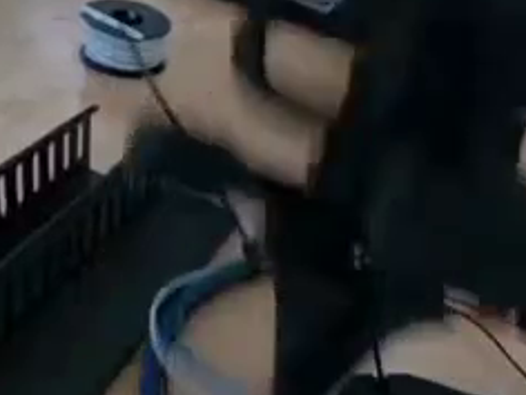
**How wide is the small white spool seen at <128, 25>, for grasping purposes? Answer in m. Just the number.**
0.059

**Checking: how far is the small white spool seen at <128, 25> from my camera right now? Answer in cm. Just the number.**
53.8

